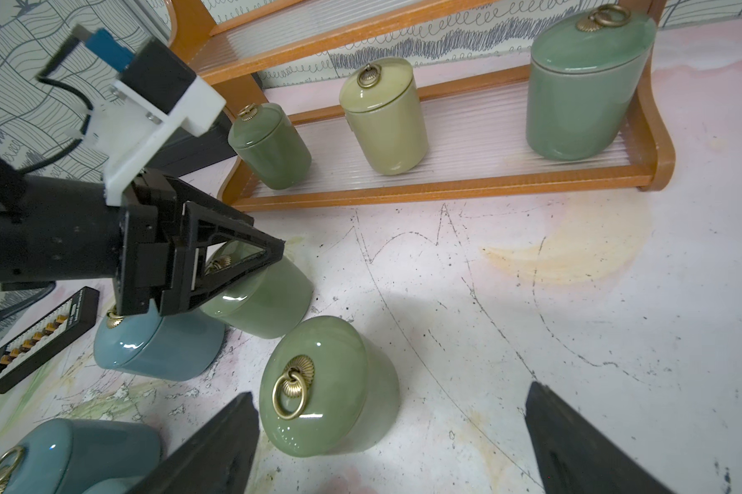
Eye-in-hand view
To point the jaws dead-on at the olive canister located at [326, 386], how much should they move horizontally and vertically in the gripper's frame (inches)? 1.4 inches left, 2.0 inches down
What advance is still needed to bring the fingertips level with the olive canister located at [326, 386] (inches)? 1.8 inches
